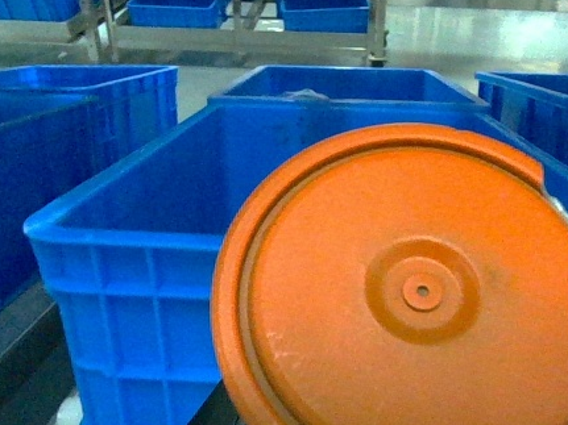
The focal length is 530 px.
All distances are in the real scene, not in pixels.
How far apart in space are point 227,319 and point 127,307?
0.215 metres

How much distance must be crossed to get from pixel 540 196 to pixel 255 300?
1.51 inches

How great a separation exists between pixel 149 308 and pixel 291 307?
0.212 m

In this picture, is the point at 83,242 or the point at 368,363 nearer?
the point at 368,363

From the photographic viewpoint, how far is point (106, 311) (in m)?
0.261

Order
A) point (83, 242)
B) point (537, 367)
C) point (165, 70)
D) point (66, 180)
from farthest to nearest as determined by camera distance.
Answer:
point (165, 70) > point (66, 180) > point (83, 242) > point (537, 367)

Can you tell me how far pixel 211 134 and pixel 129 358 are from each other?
1.235 feet

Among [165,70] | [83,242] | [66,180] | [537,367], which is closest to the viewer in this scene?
[537,367]

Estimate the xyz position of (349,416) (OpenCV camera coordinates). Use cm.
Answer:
(0.8, 2.4, 6.2)

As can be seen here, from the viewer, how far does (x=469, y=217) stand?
0.063m

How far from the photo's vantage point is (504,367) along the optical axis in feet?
0.200

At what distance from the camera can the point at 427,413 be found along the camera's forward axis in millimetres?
61

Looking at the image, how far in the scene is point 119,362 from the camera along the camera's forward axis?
0.900 ft

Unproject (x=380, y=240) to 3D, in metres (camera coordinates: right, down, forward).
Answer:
(0.012, 0.003, 0.064)

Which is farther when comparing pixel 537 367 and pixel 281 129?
pixel 281 129

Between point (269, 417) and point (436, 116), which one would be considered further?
point (436, 116)

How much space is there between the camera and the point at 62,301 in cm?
27.2

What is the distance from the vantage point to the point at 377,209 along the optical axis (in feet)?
0.211

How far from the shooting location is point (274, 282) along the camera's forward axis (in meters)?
0.064

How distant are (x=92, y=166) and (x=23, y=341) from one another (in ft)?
1.032

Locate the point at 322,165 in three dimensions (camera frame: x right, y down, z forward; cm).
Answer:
(0.5, -0.6, 6.6)

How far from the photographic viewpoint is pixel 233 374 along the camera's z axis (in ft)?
0.208
